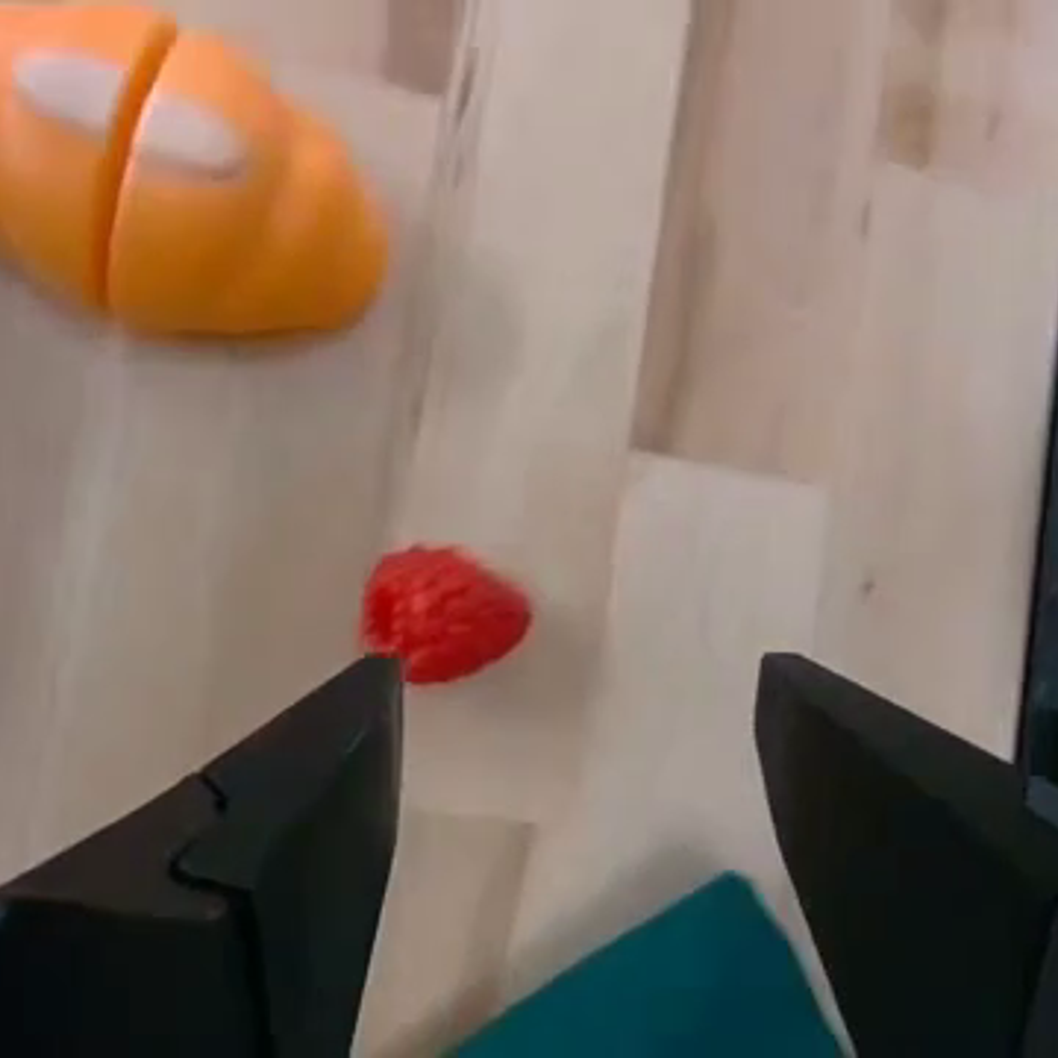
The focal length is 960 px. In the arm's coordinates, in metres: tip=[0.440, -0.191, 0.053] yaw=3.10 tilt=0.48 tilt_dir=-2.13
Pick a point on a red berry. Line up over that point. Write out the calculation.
Red berry: at (442, 615)
Where the gripper would land: (500, 673)
Gap right in the picture ~ -0.010 m
Gap up in the picture ~ 0.010 m
Picture right, in the arm's axes = (cos(yaw), sin(yaw)) = (cos(3.10), sin(3.10)) = (-0.999, 0.042)
Picture up, in the arm's axes = (-sin(yaw), cos(yaw)) = (-0.042, -0.999)
Move = gap right * picture right + gap up * picture up = -0.010 * (-0.999, 0.042) + 0.010 * (-0.042, -0.999) = (0.010, -0.010) m
New position = tip + move = (0.440, -0.191) + (0.010, -0.010) = (0.450, -0.201) m
Distance to move = sqrt(0.010**2 + (-0.010)**2) = 0.014 m
Already lined up (within 0.02 m)? 0.014 < 0.02, so yes
